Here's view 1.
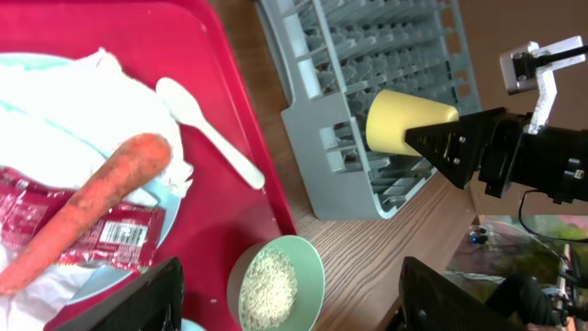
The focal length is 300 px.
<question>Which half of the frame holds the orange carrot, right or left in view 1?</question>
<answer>Left</answer>
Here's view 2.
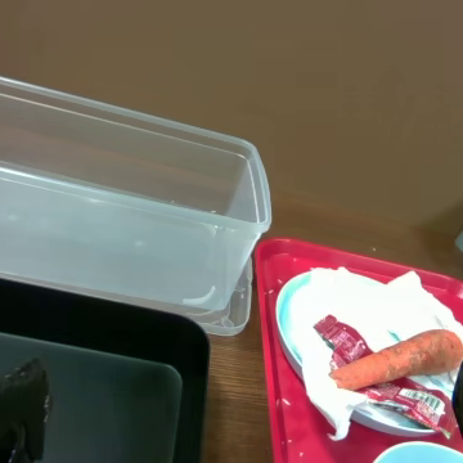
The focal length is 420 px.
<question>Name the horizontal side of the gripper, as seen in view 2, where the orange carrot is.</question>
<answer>Right</answer>
